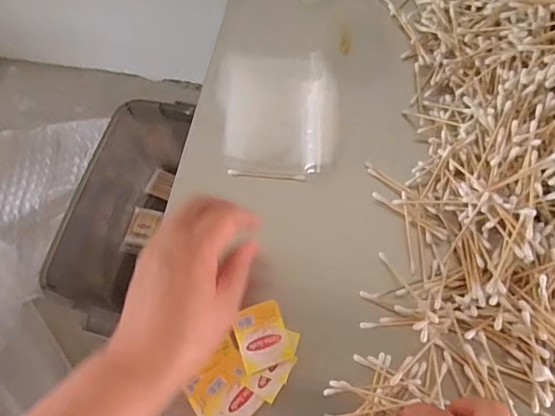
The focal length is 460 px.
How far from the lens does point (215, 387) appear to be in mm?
350

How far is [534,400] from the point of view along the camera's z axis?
0.328 m

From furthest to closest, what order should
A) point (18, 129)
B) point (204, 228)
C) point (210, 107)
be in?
1. point (18, 129)
2. point (210, 107)
3. point (204, 228)

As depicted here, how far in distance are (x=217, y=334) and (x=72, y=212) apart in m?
0.509

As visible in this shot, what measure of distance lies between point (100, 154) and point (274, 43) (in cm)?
39.4

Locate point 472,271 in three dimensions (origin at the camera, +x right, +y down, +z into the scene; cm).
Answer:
(15.3, 5.0, 35.9)

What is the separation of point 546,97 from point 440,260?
0.507 ft

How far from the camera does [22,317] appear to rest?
77.5 cm

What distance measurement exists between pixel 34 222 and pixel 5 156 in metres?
0.192

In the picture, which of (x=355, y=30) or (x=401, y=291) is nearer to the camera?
(x=401, y=291)

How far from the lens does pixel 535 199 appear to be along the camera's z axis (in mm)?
353

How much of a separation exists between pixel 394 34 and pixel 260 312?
1.042 ft

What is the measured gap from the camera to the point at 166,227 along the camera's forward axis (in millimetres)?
304

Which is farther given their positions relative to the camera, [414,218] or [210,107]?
[210,107]

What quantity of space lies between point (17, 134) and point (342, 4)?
0.819 meters

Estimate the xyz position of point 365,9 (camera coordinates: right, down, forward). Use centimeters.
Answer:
(9.6, -21.5, 49.4)

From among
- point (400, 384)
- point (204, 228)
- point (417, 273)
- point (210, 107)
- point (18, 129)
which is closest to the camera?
point (204, 228)

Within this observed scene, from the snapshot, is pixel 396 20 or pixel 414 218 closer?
pixel 414 218

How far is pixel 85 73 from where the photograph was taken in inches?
40.31

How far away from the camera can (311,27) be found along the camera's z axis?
493 mm

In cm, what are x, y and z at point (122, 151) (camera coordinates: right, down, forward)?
(-25.8, -9.3, 75.8)

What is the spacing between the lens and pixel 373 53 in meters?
0.475

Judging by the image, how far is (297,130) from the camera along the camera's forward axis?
42.8 cm
